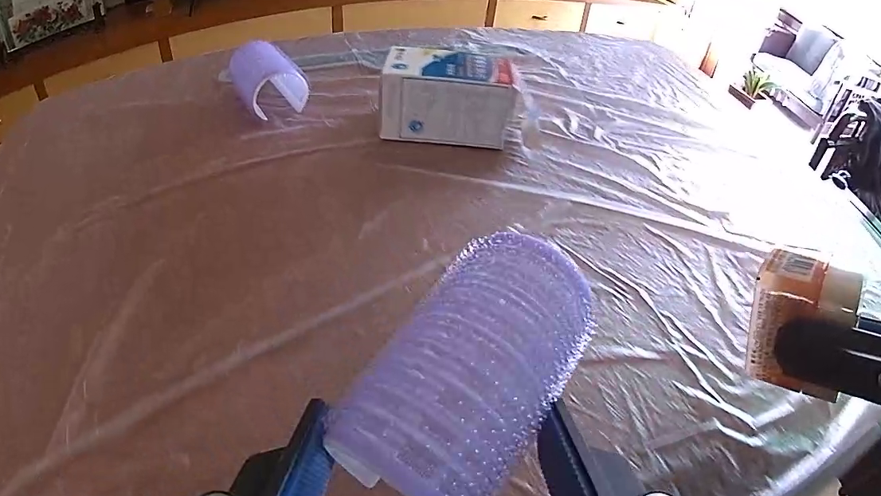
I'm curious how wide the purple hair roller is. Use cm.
About 4.0cm across.
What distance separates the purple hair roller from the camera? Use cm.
Close to 10.5cm.
